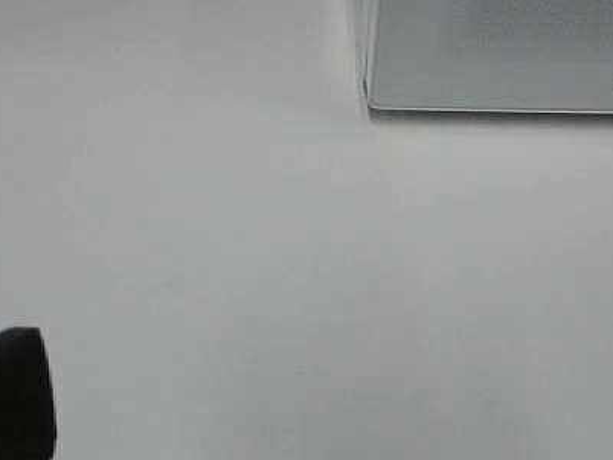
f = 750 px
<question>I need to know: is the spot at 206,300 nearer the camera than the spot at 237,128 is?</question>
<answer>Yes</answer>
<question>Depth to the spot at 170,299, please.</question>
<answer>424 millimetres</answer>
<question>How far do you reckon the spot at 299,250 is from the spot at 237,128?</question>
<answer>115 millimetres</answer>
